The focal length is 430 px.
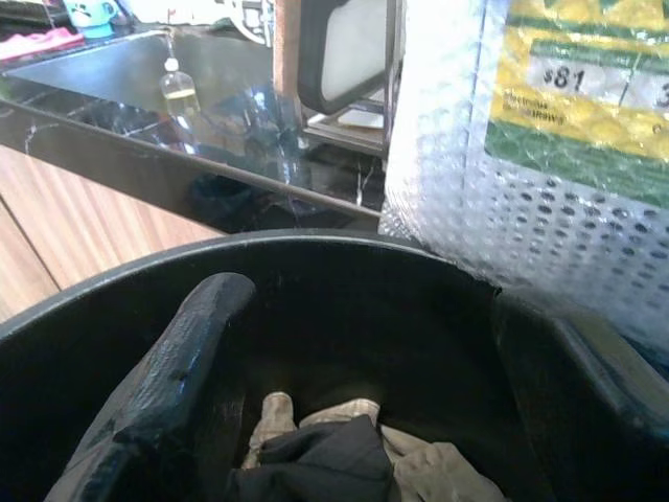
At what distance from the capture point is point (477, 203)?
17.7 centimetres

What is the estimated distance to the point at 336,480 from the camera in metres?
0.216

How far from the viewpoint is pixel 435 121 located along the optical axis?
16.9 cm

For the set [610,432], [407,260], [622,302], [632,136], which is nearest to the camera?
[610,432]

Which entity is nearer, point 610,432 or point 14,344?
point 610,432

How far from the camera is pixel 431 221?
0.202 meters

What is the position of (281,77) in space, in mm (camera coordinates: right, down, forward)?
(-45, -133, 327)

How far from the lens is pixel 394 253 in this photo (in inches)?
8.52

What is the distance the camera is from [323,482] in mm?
215

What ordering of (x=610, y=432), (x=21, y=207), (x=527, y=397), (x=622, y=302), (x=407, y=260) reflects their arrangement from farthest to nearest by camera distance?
(x=21, y=207)
(x=407, y=260)
(x=622, y=302)
(x=527, y=397)
(x=610, y=432)

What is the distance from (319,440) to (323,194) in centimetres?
20.0

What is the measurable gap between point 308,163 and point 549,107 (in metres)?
0.285

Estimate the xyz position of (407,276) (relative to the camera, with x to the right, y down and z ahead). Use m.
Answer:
(0.036, 0.014, 0.222)

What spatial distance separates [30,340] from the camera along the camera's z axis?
0.584 feet

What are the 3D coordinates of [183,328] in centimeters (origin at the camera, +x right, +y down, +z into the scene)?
(-2.6, 1.4, 7.1)

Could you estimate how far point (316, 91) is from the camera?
0.301 meters

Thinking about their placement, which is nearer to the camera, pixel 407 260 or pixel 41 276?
pixel 407 260

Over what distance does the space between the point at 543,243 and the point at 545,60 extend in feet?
0.232

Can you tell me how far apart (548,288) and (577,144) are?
67mm

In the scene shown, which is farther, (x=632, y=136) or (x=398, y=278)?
(x=398, y=278)

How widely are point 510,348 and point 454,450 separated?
0.189 m

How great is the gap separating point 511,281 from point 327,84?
0.193 meters

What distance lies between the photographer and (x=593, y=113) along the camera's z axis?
0.127 metres
